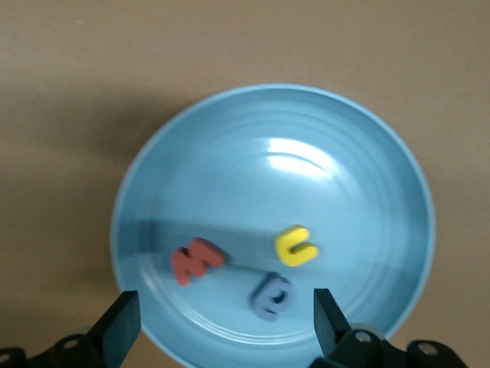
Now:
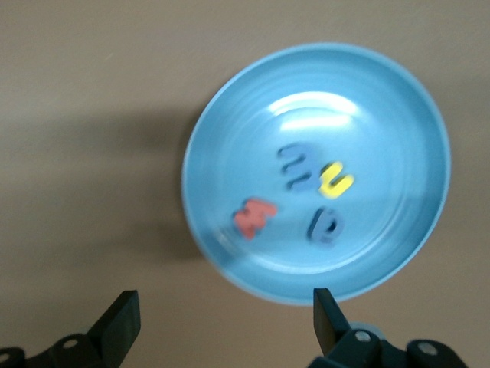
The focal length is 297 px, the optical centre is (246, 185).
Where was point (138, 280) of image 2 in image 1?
[32, 294]
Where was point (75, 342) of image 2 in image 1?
on the gripper
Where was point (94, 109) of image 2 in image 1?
[40, 76]
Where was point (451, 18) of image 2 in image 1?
[469, 111]
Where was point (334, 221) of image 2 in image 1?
[284, 292]
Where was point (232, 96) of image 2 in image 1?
[208, 117]
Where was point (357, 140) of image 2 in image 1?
[335, 209]
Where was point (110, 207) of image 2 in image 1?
[24, 198]
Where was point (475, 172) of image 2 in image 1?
[449, 280]
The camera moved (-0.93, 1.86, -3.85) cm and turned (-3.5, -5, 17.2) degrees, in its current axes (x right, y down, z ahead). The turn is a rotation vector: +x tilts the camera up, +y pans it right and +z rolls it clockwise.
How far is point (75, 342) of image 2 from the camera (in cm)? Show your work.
Match in image 1: it moves with the camera, so can't triangulate
Estimated depth ≈ 10.3 cm
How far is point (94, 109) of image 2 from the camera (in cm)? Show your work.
Match in image 1: (40, 76)
Lens distortion: small
Without the rotation = (40, 76) rotated by (3.5, 5, -17.2) degrees = (49, 122)
Shift in x = 49 − 94 = -45 px
Pixels from centre = 49 − 246 = -197 px
Depth = (focal length × move right − pixels from centre × move ahead) ÷ shift = (297 × (-0.93) − (-197) × (-3.85)) ÷ (-45) = (-276.21 − 758.45) ÷ (-45) = -1034.66 ÷ (-45) = 23.0 cm
